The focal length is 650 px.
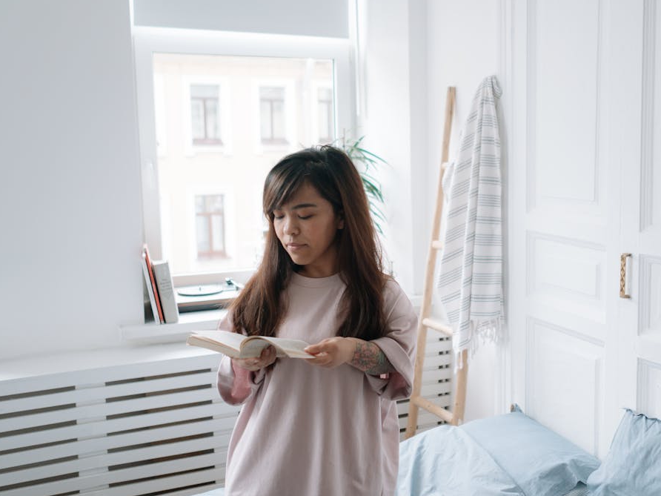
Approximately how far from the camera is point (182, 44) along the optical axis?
278cm

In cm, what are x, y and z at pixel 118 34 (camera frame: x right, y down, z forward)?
(-77, -78, 239)

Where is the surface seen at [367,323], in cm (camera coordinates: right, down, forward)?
(7, 13, 115)

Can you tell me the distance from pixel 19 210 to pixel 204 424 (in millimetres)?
1007

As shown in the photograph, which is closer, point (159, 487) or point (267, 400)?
point (267, 400)

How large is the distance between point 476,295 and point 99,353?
1.39 metres

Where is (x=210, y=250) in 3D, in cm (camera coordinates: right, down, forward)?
(-54, 1, 296)

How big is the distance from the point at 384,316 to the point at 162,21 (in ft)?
6.51

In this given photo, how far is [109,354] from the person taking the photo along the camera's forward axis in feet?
7.85

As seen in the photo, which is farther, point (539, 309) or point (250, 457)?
point (539, 309)

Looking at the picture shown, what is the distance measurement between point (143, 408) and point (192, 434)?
0.68ft

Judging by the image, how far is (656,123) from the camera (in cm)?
159

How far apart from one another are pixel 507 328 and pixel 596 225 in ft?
1.90

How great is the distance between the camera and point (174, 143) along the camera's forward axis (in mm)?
2847

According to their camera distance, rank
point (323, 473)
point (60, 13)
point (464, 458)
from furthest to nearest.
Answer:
point (60, 13), point (464, 458), point (323, 473)

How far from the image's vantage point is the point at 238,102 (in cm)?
293

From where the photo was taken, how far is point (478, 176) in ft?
7.20

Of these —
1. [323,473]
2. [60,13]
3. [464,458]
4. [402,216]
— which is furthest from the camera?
[402,216]

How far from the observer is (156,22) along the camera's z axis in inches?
105

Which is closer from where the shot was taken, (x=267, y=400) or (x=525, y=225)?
(x=267, y=400)

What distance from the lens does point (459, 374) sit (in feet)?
7.76

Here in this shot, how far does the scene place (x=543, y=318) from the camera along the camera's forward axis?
205cm

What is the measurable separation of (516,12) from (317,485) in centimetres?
166
